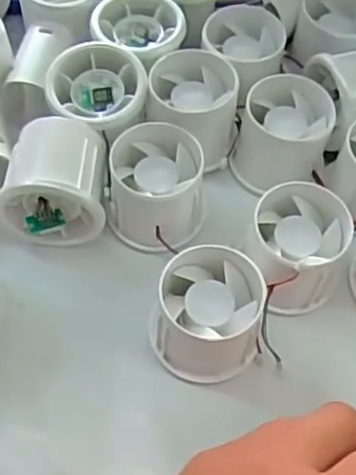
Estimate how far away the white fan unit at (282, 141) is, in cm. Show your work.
Edge pixels: (264, 77), (264, 192)
Physical span ≈ 6.9 cm
Apparent span = 192 − 77 = 115 px
Focal length ≈ 630 px
Depth = focal length × physical span / apparent span = 630 × 6.9 / 115 = 37.8 cm
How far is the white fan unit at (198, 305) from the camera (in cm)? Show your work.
Edge pixels: (207, 244), (207, 383)
Physical span ≈ 7.1 cm
Apparent span = 383 − 244 = 139 px
Depth = focal length × physical span / apparent span = 630 × 7.1 / 139 = 32.2 cm
